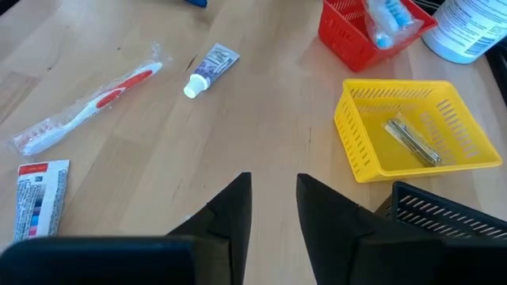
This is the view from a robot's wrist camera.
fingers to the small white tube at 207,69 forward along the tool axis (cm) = 21.8
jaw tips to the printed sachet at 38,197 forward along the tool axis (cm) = 8.3
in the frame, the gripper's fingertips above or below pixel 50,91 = below
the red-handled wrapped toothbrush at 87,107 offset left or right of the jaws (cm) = 17.8 left
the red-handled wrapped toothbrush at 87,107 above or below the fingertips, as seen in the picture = above
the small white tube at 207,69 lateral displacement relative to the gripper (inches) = 2.5 left
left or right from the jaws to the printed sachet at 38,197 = left
